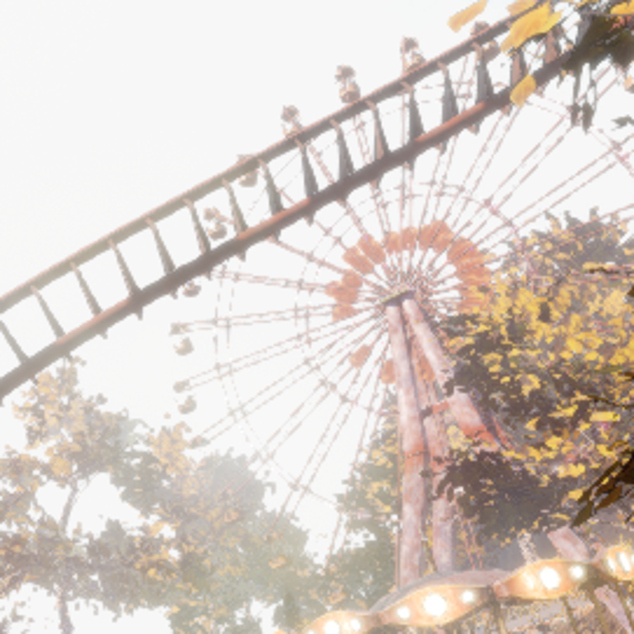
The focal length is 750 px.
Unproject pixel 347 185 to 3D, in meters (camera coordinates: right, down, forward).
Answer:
(0.50, -2.72, 16.96)

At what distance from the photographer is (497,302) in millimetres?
37998

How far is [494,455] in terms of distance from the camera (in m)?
36.7

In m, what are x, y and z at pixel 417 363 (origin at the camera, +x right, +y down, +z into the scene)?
(7.04, 3.89, 58.19)

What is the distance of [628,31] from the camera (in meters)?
4.15

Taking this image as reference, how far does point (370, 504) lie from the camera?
216 feet

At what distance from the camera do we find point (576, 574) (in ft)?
45.1

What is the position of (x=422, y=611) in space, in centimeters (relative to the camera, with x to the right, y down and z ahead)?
(178, 527, 1322)

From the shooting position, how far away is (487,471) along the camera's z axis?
116 feet

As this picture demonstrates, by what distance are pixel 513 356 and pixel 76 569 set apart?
43851 mm

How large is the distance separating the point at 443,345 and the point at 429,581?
38.8 meters

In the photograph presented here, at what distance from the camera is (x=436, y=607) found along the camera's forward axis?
1315cm

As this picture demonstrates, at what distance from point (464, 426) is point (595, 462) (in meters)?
17.6

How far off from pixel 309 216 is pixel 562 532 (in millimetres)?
35087

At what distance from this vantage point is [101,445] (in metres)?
65.5

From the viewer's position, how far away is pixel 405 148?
1741 cm

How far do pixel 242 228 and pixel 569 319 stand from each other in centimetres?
2465
